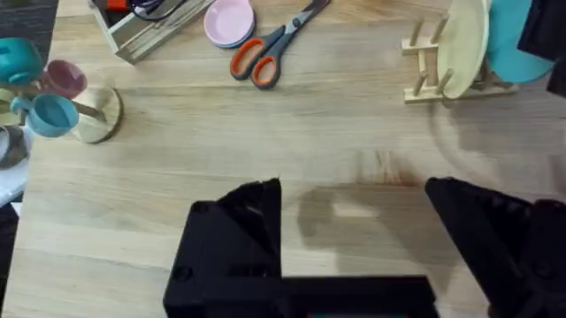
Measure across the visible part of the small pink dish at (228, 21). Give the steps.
Actual size ~ 8.0 cm
Edges: (203, 24), (254, 24)
Size in pixels = 254 - 203 = 51 px
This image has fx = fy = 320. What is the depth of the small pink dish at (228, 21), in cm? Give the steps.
Depth = focal length * actual size / size in pixels = 320 * 8.0 / 51 = 50.2 cm
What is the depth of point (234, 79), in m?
0.485
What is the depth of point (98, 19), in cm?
51.1
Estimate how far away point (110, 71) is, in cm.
54.4
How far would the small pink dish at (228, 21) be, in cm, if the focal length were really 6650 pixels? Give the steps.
Depth = focal length * actual size / size in pixels = 6650 * 8.0 / 51 = 1043.1 cm
